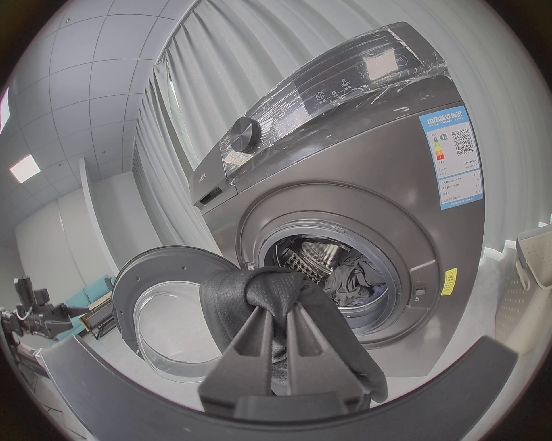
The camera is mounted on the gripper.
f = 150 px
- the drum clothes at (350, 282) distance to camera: 38 cm
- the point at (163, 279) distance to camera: 30 cm
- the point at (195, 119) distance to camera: 102 cm
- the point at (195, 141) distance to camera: 111 cm
